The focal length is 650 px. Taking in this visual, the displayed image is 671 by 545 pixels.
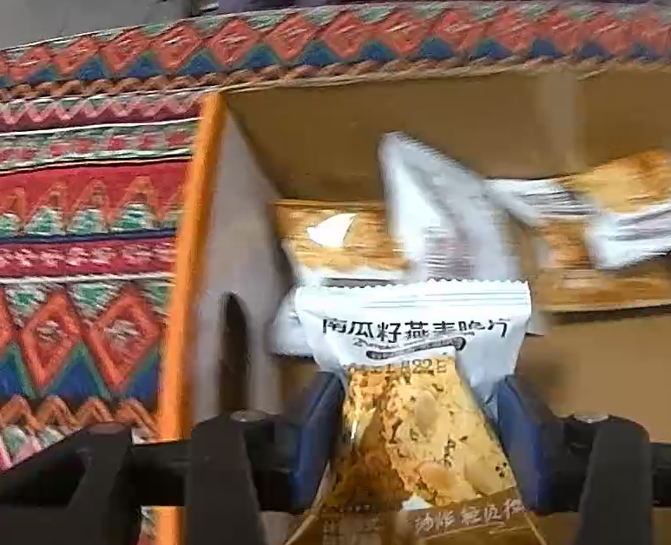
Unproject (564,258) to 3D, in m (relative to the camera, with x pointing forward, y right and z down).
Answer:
(0.238, 0.087, -0.005)

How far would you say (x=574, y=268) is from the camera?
235 mm

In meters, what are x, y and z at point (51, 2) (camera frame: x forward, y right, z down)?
(1.937, -1.002, -0.894)

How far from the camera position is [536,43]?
0.376 metres

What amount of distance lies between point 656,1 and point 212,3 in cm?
87.5

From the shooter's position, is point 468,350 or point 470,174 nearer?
point 468,350

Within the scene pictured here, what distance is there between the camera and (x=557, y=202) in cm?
26.2

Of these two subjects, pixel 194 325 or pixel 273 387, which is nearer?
pixel 194 325

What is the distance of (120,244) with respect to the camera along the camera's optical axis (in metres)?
0.288

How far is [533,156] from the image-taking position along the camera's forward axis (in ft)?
0.915

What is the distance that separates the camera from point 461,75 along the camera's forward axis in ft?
0.813

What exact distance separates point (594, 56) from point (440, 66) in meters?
0.102

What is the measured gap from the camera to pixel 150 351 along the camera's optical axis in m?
0.254

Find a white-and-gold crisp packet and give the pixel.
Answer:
(415, 433)

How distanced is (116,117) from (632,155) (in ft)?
0.897

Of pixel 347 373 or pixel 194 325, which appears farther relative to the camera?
pixel 194 325

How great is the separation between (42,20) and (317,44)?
1.899 m

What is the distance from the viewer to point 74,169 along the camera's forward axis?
321 mm
